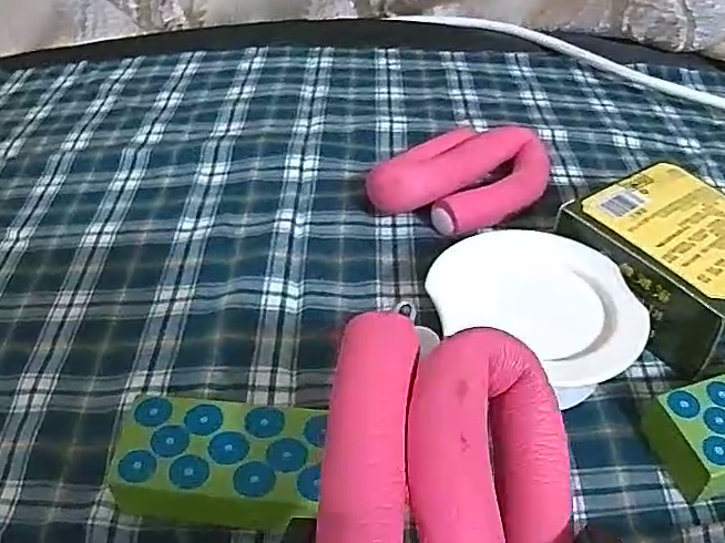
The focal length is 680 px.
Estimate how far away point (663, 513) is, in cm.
17.4
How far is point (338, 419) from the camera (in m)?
0.115
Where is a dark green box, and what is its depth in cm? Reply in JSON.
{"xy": [688, 250], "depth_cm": 20.6}
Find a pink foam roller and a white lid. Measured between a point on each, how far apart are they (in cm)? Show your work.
Pink foam roller: pixel (411, 430), depth: about 11.3 cm
White lid: pixel (547, 290), depth: about 20.3 cm
Offset across the image: about 4.8 cm
Depth offset = 20.3 - 11.3 = 9.0 cm
Total distance = sqrt(offset across the image^2 + depth offset^2) = sqrt(4.8^2 + 9.0^2) = 10.2 cm
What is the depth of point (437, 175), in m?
0.240
